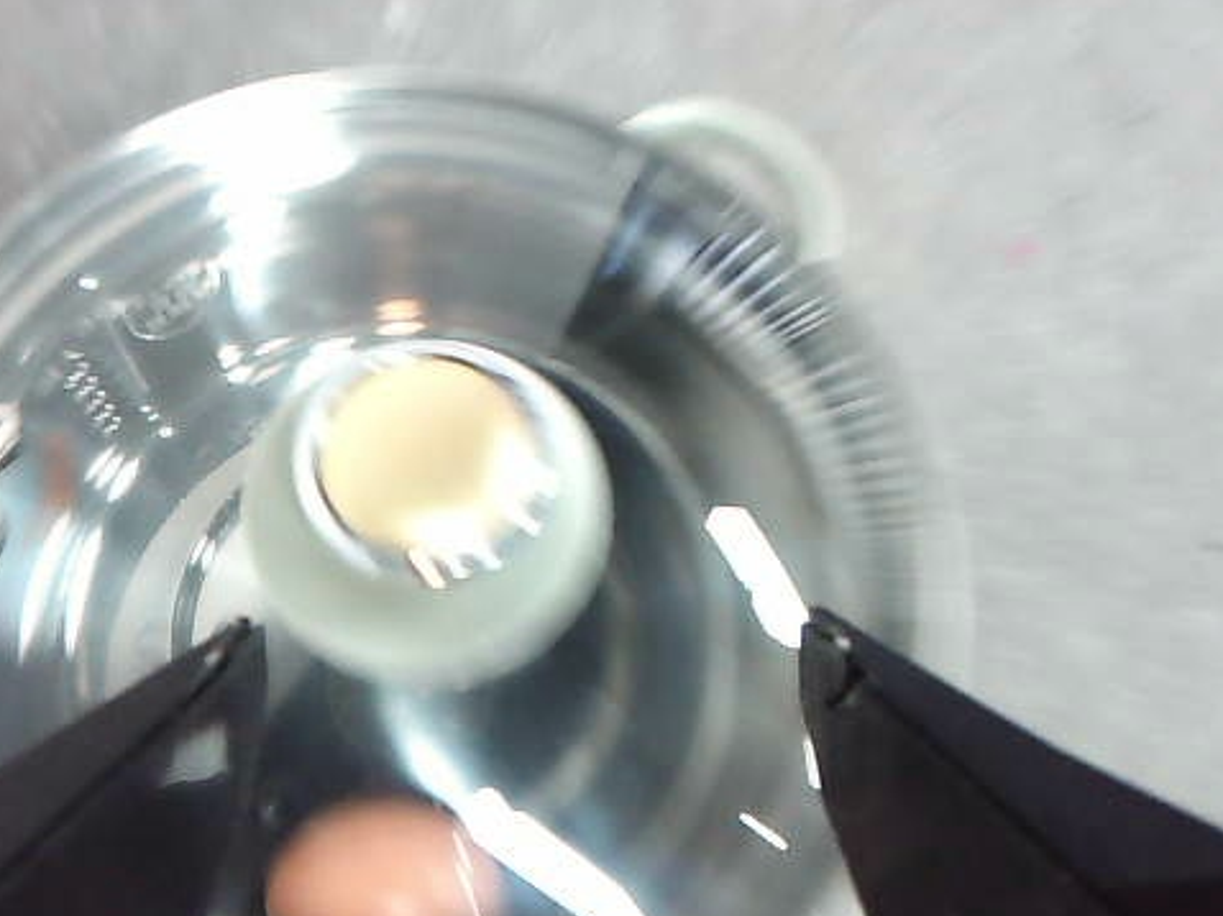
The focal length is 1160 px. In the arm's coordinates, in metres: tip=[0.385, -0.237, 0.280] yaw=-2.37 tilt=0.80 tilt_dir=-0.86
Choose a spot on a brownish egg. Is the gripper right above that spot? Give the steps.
Brownish egg: at (382, 891)
Spot straight below the gripper: (487, 856)
Offset right in the image ≈ -0.027 m
Offset up in the image ≈ -0.015 m
Image right, in the arm's axes = (cos(yaw), sin(yaw)) = (cos(-2.37), sin(-2.37)) = (-0.717, -0.697)
Image up, in the arm's axes = (-sin(yaw), cos(yaw)) = (0.697, -0.717)
Move = offset right × image right + offset up × image up = -0.027 × (-0.717, -0.697) + (-0.015) × (0.697, -0.717) = (0.009, 0.030) m
Goal = tip + move = (0.385, -0.237) + (0.009, 0.030) = (0.394, -0.207) m
Distance to move = √(0.009² + 0.030²) = 0.031 m
Lined up (within 0.02 m)? 0.031 ≥ 0.02, so no
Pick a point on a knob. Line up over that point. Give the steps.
Knob: at (431, 507)
Spot straight below the gripper: (487, 856)
Offset right in the image ≈ -0.015 m
Offset up in the image ≈ 0.042 m
Image right, in the arm's axes = (cos(yaw), sin(yaw)) = (cos(-2.37), sin(-2.37)) = (-0.717, -0.697)
Image up, in the arm's axes = (-sin(yaw), cos(yaw)) = (0.697, -0.717)
Move = offset right × image right + offset up × image up = -0.015 × (-0.717, -0.697) + 0.042 × (0.697, -0.717) = (0.040, -0.020) m
Goal = tip + move = (0.385, -0.237) + (0.040, -0.020) = (0.425, -0.257) m
Distance to move = √(0.040² + (-0.020)²) = 0.045 m
Already lined up (within 0.02 m)? 0.045 ≥ 0.02, so no
